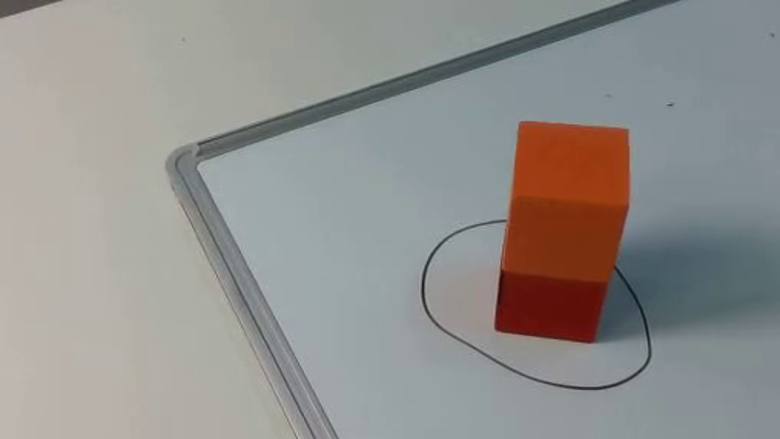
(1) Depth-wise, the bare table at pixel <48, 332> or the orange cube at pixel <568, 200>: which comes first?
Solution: The orange cube
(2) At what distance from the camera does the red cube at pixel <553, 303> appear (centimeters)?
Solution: 45.1 centimeters
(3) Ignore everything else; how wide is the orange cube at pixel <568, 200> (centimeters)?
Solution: 4.9 centimeters
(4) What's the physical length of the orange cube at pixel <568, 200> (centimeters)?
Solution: 10.8 centimeters
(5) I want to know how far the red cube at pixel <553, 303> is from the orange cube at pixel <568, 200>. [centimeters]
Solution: 6.9 centimeters
